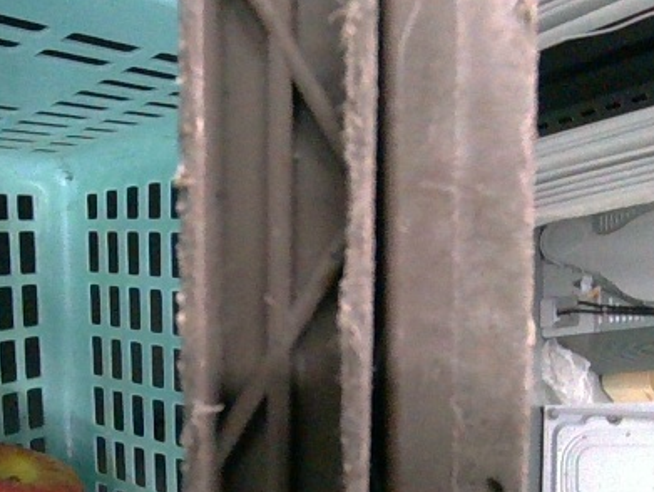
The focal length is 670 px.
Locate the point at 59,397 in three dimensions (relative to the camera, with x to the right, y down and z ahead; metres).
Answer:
(-0.140, 0.079, 0.334)

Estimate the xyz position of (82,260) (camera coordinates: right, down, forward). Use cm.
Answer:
(-12.4, 0.7, 33.2)

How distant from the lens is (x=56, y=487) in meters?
0.27

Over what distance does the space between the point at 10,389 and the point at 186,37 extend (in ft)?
0.98

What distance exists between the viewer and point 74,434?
336 millimetres

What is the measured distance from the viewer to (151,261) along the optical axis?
310 mm

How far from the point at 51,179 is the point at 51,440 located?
0.441ft

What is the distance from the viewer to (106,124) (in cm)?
25.7

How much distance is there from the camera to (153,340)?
1.020 feet

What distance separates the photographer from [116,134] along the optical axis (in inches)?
10.72

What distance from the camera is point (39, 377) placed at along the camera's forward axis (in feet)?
1.08

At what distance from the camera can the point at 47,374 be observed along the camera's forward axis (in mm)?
331

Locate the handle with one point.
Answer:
[445,307]
